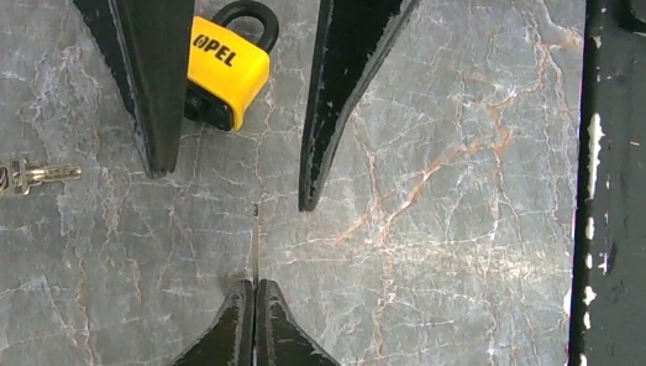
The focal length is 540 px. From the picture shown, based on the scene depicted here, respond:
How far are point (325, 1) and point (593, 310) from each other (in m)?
0.23

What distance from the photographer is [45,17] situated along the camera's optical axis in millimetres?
266

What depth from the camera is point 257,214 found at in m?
0.26

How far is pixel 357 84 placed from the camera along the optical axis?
121 mm

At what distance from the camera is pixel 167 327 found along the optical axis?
0.23 m

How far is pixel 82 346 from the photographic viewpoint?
22.7 centimetres

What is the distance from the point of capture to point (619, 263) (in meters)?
0.28

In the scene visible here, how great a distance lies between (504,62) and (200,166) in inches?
6.64

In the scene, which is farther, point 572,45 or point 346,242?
point 572,45

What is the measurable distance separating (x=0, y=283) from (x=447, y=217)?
0.21 m

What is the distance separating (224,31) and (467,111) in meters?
0.13

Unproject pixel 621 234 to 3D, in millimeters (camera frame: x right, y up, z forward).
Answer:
(148, -26, 283)

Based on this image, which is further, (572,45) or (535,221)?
(572,45)

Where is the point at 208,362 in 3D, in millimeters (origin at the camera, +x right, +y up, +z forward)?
(-19, -30, 86)

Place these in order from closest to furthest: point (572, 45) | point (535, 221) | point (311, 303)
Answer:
point (311, 303), point (535, 221), point (572, 45)

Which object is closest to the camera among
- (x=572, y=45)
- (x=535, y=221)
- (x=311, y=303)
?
(x=311, y=303)

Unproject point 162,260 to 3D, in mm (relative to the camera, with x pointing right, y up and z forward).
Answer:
(-76, -36, 243)

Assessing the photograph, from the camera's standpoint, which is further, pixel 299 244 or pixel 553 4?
pixel 553 4

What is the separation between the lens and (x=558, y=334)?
0.26m

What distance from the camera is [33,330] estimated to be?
8.87 inches

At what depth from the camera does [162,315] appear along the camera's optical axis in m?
0.24

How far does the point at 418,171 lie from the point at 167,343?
147 millimetres

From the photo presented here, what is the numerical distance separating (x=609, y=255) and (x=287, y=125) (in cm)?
17.2
